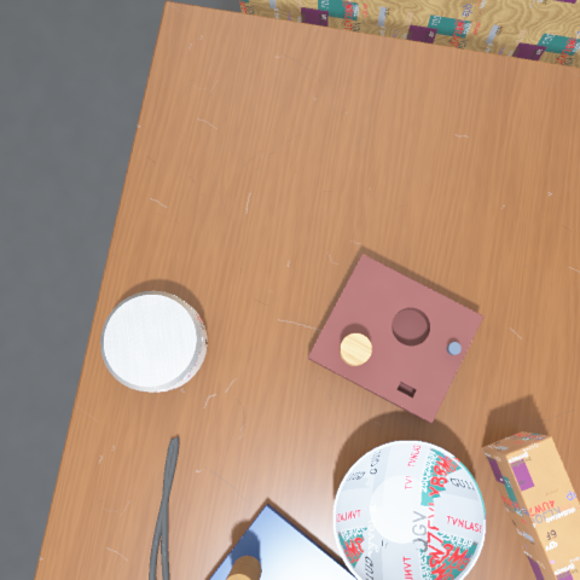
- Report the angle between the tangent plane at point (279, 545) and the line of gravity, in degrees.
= 90
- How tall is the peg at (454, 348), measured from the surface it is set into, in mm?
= 10
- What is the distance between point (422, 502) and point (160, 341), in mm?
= 260
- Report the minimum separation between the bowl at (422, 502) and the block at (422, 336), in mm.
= 25
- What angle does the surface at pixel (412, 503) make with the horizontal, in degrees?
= 0
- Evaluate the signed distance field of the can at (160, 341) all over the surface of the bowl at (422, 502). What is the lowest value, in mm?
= 154
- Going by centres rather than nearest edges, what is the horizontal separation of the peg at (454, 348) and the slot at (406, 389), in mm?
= 52
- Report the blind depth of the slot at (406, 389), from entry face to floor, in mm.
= 12
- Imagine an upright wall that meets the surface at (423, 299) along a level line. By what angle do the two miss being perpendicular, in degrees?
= 0
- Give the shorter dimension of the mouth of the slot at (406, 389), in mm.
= 8
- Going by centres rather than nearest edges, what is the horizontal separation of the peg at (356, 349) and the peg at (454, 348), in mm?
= 83
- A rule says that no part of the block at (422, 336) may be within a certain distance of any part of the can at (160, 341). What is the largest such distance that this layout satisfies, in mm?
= 90
